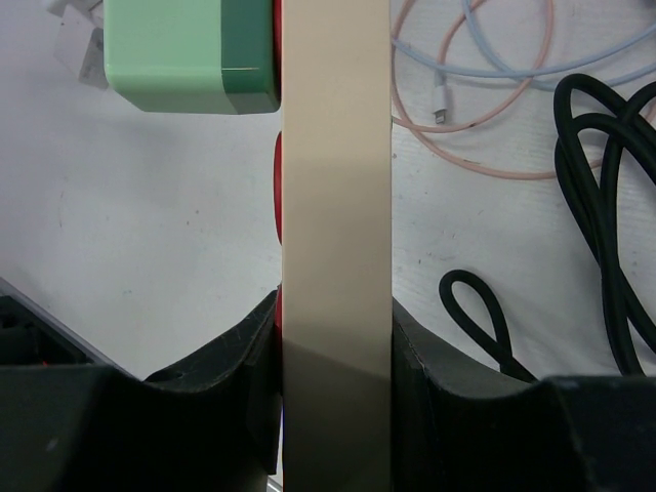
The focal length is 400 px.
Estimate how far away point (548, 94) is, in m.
0.208
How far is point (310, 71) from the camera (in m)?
0.100
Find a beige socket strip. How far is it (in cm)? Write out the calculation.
Pixel: (335, 40)
Edge pixels: (283, 246), (391, 246)
Apparent span = 391 - 283 = 108 px
Real span ~ 2.7 cm
Depth = focal length * real span / apparent span = 400 * 2.7 / 108 = 10.0 cm
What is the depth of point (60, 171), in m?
0.456
